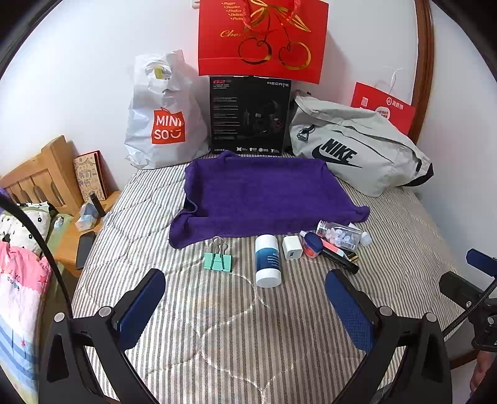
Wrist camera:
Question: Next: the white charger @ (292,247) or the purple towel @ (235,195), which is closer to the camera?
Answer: The white charger

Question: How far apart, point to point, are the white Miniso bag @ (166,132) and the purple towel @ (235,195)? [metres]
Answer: 0.228 m

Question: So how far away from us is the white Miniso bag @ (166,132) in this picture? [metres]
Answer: 0.395 m

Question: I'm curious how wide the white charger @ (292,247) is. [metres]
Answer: 0.030 m

